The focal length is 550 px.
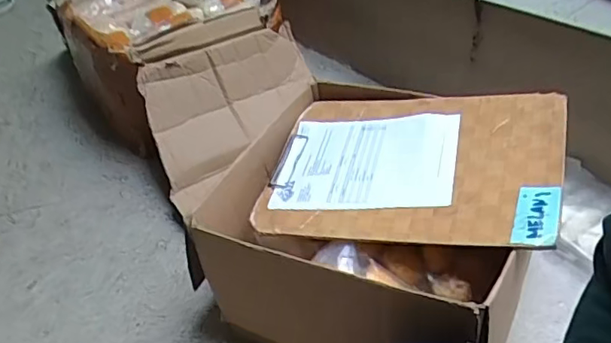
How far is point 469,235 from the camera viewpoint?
52.2 cm

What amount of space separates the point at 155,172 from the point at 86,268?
22.2cm

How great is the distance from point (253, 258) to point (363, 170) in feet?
0.58

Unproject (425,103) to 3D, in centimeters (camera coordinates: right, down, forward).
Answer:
(15.2, -8.6, 70.0)

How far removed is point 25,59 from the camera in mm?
1497

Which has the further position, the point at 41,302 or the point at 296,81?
the point at 296,81

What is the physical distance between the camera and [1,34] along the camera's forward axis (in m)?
1.55

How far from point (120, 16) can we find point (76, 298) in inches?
25.91

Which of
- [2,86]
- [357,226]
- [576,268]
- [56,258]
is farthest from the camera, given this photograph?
[2,86]

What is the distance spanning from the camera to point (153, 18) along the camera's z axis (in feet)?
3.74

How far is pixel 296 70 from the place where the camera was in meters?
1.01

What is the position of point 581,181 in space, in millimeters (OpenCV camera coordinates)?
(394, 15, 788)

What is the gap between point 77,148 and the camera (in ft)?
3.46

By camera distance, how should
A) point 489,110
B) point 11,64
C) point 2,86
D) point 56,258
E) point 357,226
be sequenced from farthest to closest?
point 11,64 → point 2,86 → point 56,258 → point 489,110 → point 357,226

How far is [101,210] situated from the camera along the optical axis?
93.2 cm

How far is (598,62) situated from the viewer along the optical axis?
0.71 meters

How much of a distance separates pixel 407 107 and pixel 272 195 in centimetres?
20.7

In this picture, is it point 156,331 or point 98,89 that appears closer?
point 156,331

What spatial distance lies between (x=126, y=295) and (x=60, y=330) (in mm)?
95

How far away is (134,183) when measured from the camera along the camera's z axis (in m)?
0.97

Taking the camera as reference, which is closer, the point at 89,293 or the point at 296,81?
the point at 89,293

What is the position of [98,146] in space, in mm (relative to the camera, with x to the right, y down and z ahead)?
(-398, -48, 1059)

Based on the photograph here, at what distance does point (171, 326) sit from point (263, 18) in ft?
1.86
